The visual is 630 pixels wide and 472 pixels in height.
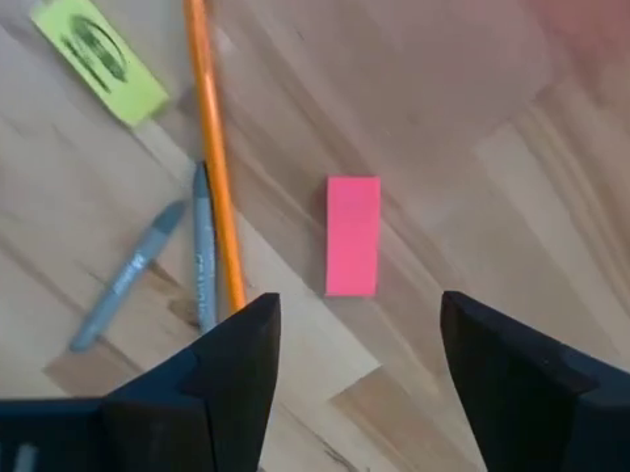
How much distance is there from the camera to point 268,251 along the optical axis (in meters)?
0.18

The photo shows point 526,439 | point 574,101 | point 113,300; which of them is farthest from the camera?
point 113,300

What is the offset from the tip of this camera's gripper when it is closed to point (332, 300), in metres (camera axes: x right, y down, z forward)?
(-0.005, 0.010, 0.082)

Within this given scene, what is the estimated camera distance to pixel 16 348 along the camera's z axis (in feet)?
0.68

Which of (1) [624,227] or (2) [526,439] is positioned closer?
(2) [526,439]

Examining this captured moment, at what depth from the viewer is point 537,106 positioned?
16.1cm

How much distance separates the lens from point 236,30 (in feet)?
0.52

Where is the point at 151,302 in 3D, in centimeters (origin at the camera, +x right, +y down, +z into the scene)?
(-7.4, 3.0, 19.5)

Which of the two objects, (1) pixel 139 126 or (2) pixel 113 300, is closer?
(1) pixel 139 126

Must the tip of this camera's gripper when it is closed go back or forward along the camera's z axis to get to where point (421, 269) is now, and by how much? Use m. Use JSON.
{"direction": "forward", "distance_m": 0.075}

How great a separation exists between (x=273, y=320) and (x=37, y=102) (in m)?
0.15

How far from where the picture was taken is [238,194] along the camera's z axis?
6.99 inches

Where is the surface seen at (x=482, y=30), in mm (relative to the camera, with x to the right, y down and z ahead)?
(61, -75, 154)

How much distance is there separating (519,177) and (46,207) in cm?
19.8

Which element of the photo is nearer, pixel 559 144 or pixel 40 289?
pixel 559 144

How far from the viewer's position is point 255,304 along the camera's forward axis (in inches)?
3.82

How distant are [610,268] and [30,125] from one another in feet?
0.82

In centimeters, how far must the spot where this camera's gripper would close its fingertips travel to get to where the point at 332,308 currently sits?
8.4

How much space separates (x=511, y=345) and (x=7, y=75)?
0.651 ft

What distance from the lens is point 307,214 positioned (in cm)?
17.9

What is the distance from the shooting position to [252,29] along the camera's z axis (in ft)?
0.52

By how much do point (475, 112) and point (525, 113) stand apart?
1.9 cm

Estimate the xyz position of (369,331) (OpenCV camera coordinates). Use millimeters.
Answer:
(25, 44, 195)

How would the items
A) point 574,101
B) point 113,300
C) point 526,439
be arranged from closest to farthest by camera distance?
point 526,439 < point 574,101 < point 113,300

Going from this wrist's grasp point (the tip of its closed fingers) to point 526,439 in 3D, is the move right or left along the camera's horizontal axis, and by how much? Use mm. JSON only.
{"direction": "right", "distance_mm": 22}

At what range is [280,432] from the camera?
21.5 centimetres

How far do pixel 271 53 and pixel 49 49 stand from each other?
85 mm
